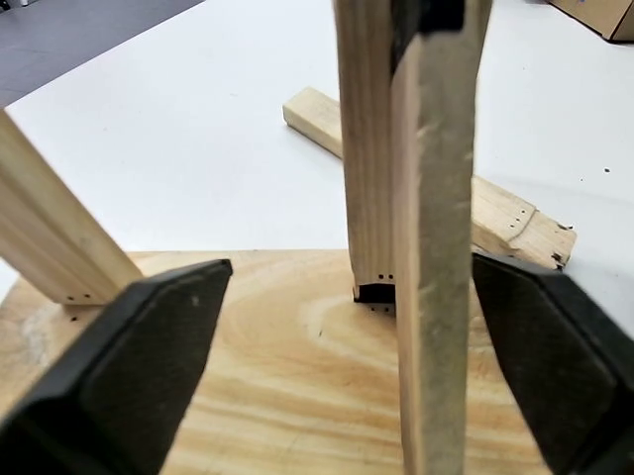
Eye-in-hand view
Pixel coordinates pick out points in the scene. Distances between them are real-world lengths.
direct distance point (514,299)–point (346,156) = 6.1 cm.
point (243,336) camera distance = 13.4 cm.
point (38,275) observed depth = 12.3 cm.
point (41,188) camera range = 9.9 cm.
3D distance between point (243,336) and point (41,188) = 8.9 cm.
